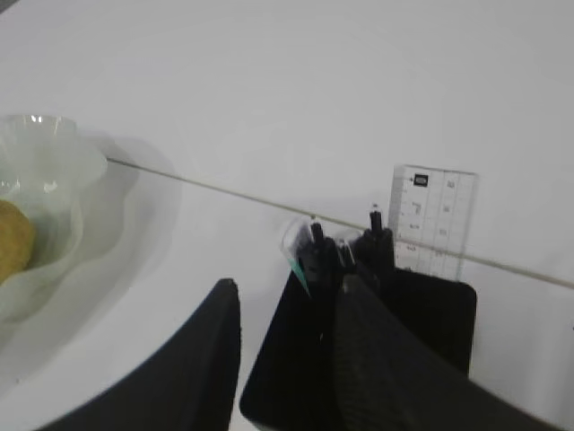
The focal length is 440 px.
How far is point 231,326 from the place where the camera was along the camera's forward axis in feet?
0.340

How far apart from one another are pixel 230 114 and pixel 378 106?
0.456 ft

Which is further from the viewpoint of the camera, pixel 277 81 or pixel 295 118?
pixel 277 81

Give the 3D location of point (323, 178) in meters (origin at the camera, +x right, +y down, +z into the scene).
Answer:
(0.028, -0.016, 0.353)

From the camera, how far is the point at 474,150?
34.1cm

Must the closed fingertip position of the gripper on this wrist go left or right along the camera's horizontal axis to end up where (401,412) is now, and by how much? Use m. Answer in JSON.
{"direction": "right", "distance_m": 0.017}

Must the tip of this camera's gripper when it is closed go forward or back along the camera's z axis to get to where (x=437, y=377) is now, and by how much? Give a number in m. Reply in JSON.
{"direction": "back", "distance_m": 0.049}

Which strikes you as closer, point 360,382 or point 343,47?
point 360,382

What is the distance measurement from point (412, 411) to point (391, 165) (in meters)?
0.297

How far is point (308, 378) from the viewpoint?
0.181 m

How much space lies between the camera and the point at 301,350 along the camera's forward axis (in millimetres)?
188

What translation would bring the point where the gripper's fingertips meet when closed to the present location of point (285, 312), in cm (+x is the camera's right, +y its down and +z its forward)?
(0.0, 2.2, 6.5)

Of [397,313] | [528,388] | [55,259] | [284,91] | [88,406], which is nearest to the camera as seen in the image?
[88,406]

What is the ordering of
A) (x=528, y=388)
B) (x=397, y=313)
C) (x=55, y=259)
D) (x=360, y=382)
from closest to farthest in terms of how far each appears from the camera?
(x=360, y=382) < (x=397, y=313) < (x=528, y=388) < (x=55, y=259)

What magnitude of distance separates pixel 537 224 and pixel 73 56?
0.532m

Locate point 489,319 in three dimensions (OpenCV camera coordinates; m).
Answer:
(0.119, 0.072, 0.264)

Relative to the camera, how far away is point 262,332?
0.928 feet

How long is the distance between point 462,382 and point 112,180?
1.241 feet

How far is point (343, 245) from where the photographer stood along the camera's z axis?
16.7 centimetres

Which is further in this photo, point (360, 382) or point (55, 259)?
point (55, 259)

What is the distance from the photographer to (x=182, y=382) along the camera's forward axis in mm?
72

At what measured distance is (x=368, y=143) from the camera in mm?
367

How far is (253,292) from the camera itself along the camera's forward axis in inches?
11.89

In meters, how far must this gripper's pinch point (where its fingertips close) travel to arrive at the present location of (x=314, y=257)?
0.045

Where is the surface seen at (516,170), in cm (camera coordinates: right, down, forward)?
(16.5, -2.1, 32.3)

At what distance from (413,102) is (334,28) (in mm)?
148

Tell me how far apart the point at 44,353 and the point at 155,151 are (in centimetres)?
18.9
